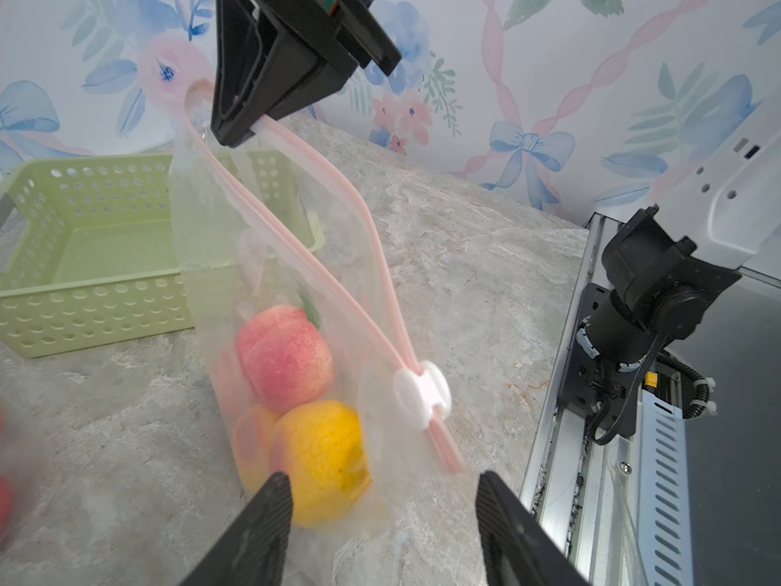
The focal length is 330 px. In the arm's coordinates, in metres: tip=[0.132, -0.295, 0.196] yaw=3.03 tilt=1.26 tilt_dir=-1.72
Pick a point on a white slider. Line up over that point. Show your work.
White slider: pixel (422, 396)
Spot straight below the gripper: (359, 578)
Gap right in the image: about 0.011 m
Gap up in the image: about 0.020 m
Image right, in the arm's axes = (cos(yaw), sin(yaw)) = (cos(3.03), sin(3.03)) = (-0.994, 0.111)
Image up, in the arm's axes = (-sin(yaw), cos(yaw)) = (-0.111, -0.994)
Move = gap right * image right + gap up * image up = 0.011 * (-0.994, 0.111) + 0.020 * (-0.111, -0.994) = (-0.013, -0.019) m
Target = tip + move = (0.132, -0.295) + (-0.013, -0.019) = (0.119, -0.314) m
Length of the move = sqrt((-0.013)^2 + (-0.019)^2) = 0.023 m
Lined up already (within 0.02 m)? 0.023 >= 0.02, so no
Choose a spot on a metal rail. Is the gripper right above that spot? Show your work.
Metal rail: pixel (567, 446)
Spot straight below the gripper: (359, 578)
Gap right in the image: about 0.187 m
Gap up in the image: about 0.089 m
Image right, in the arm's axes = (cos(yaw), sin(yaw)) = (cos(3.03), sin(3.03)) = (-0.994, 0.111)
Image up, in the arm's axes = (-sin(yaw), cos(yaw)) = (-0.111, -0.994)
Move = gap right * image right + gap up * image up = 0.187 * (-0.994, 0.111) + 0.089 * (-0.111, -0.994) = (-0.196, -0.068) m
Target = tip + move = (0.132, -0.295) + (-0.196, -0.068) = (-0.064, -0.363) m
Length of the move = sqrt((-0.196)^2 + (-0.068)^2) = 0.207 m
Lined up (within 0.02 m)? 0.207 >= 0.02, so no
